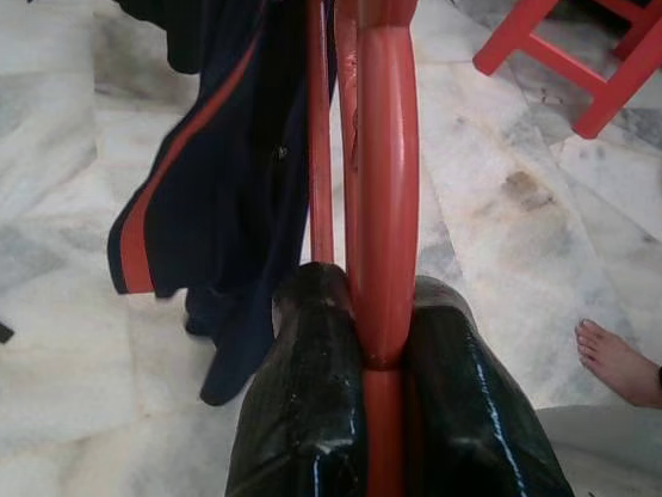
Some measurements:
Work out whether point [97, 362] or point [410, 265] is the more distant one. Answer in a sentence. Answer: That would be point [97, 362].
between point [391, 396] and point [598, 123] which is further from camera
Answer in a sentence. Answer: Point [598, 123], it's more distant.
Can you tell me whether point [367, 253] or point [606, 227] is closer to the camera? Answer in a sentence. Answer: Point [367, 253] is closer.
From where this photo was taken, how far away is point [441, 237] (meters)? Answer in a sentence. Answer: It's 0.948 m away.
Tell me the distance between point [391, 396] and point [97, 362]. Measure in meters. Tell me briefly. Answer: Somewhere around 0.770 m.
